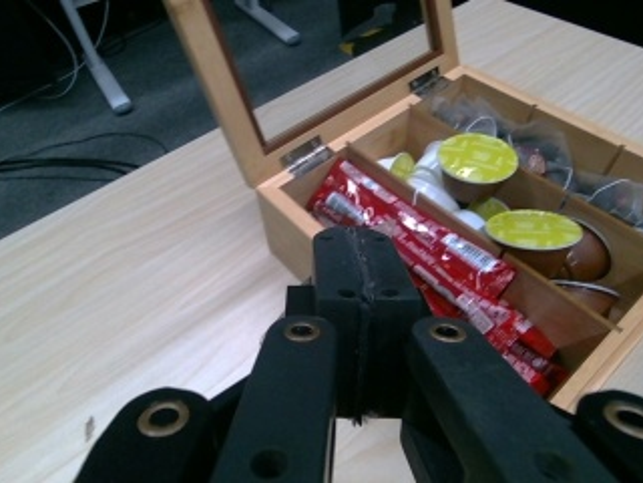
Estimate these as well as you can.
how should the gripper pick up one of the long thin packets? pinch it gently around the middle so the wrapper doesn't tear or burst.
What depth does the camera see the spot at pixel (141, 151) at (metres)? Looks like 1.499 metres.
Estimate depth: the red sachets at (429, 250). (Unit: metres) Depth: 0.269 metres.
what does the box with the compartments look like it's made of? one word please wood
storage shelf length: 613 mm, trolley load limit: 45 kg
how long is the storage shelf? 613 mm
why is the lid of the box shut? it isn't shut, the lid is propped open.
